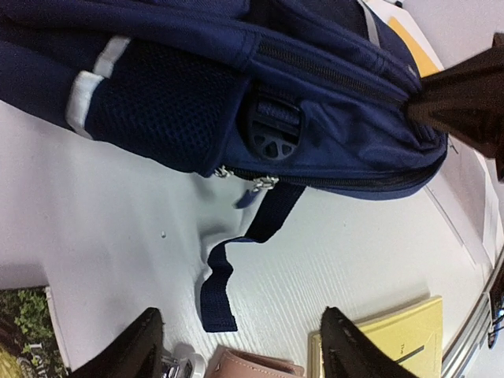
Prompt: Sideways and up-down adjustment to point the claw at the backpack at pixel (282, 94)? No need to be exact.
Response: 2 cm right and 7 cm up.

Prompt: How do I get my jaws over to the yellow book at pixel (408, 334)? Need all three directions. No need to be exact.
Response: 19 cm right, 17 cm down and 8 cm forward.

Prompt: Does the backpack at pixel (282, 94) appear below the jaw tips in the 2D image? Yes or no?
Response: No.

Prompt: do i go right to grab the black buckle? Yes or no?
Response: Yes.

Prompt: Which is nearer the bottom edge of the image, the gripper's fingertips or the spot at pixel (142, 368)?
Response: The spot at pixel (142, 368).

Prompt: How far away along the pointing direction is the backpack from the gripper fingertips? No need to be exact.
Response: 8 cm.

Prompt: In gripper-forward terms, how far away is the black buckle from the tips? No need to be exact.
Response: 8 cm.

